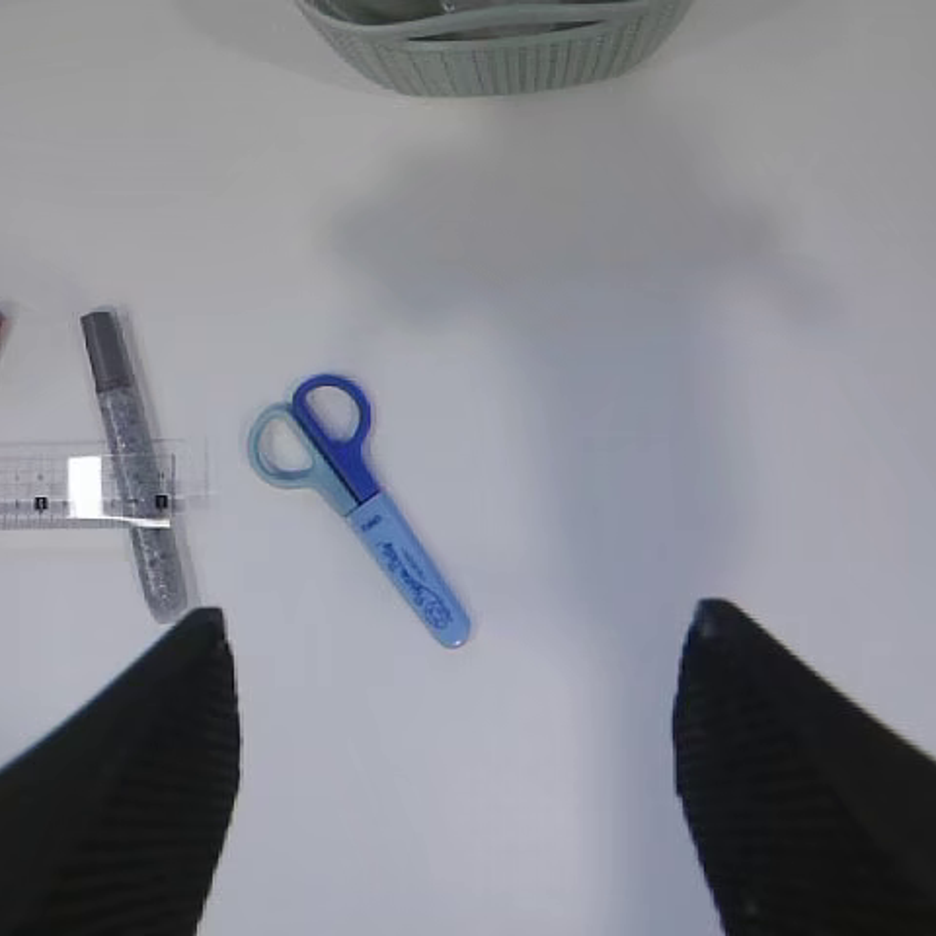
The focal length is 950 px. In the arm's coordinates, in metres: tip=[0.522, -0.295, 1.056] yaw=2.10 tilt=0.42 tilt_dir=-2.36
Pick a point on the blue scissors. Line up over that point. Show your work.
Blue scissors: at (336, 472)
Going straight down, the gripper lands at: (512, 480)
Gap right in the image ~ -0.072 m
Gap up in the image ~ 0.004 m
Image right, in the arm's axes = (cos(yaw), sin(yaw)) = (cos(2.10), sin(2.10)) = (-0.505, 0.863)
Image up, in the arm's axes = (-sin(yaw), cos(yaw)) = (-0.863, -0.505)
Move = gap right * image right + gap up * image up = -0.072 * (-0.505, 0.863) + 0.004 * (-0.863, -0.505) = (0.033, -0.064) m
Target = tip + move = (0.522, -0.295) + (0.033, -0.064) = (0.555, -0.359) m
Distance to move = sqrt(0.033**2 + (-0.064)**2) = 0.072 m
Already lined up (within 0.02 m)? 0.072 >= 0.02, so no
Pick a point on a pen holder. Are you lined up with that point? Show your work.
Pen holder: at (519, 47)
Going straight down, the gripper lands at: (512, 480)
Gap right in the image ~ 0.004 m
Gap up in the image ~ 0.150 m
Image right, in the arm's axes = (cos(yaw), sin(yaw)) = (cos(2.10), sin(2.10)) = (-0.505, 0.863)
Image up, in the arm's axes = (-sin(yaw), cos(yaw)) = (-0.863, -0.505)
Move = gap right * image right + gap up * image up = 0.004 * (-0.505, 0.863) + 0.150 * (-0.863, -0.505) = (-0.131, -0.072) m
Target = tip + move = (0.522, -0.295) + (-0.131, -0.072) = (0.391, -0.367) m
Distance to move = sqrt((-0.131)**2 + (-0.072)**2) = 0.149 m
Lined up (within 0.02 m)? 0.149 >= 0.02, so no
